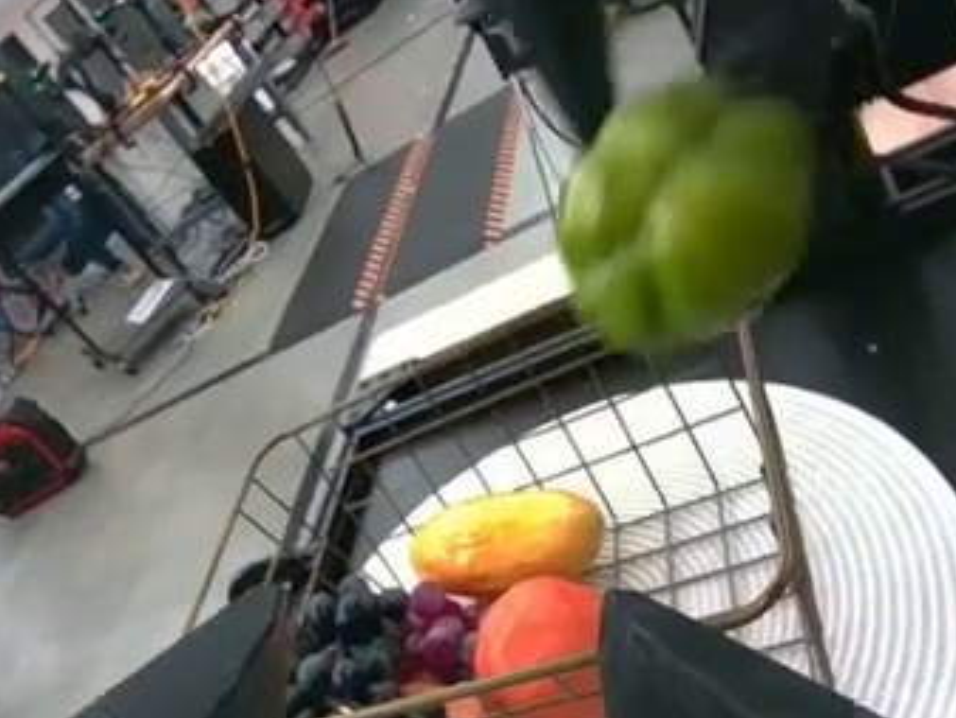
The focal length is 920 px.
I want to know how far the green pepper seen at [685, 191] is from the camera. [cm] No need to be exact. Depth: 21 cm.
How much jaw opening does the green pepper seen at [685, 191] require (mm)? About 57 mm across.
